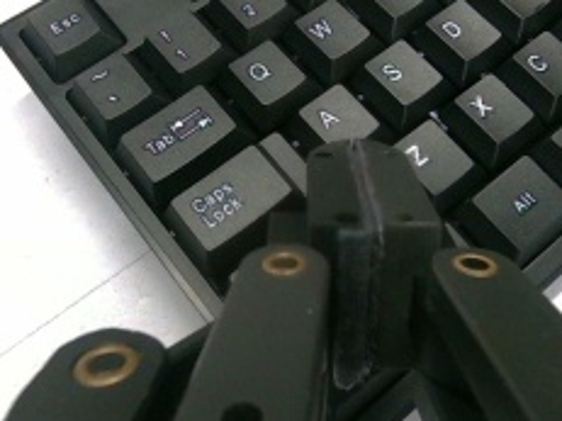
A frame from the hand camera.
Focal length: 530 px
Question: Where along the depth axis is the point at (353,208), counting from the camera (cm)? Round it. Answer in JSON.
Answer: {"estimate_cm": 8}

Question: How far into the scene is the point at (358,178), counting from the camera (cm)? Round it. Answer in JSON.
Answer: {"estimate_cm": 9}

Question: Who is nearer to the camera, the point at (407,54) or the point at (132,356)? Answer in JSON.
Answer: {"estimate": "point at (132,356)"}

